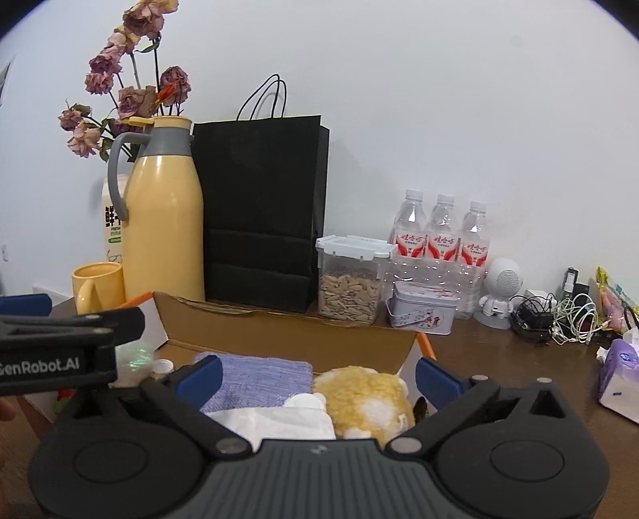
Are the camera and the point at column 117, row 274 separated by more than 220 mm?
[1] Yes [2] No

1

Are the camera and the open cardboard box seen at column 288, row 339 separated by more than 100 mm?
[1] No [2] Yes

2

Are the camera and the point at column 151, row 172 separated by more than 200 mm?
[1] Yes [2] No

1

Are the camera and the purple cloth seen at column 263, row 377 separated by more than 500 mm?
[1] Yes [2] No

2

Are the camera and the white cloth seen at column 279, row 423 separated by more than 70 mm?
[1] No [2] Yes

2

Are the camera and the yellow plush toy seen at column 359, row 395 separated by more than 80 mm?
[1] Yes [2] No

1

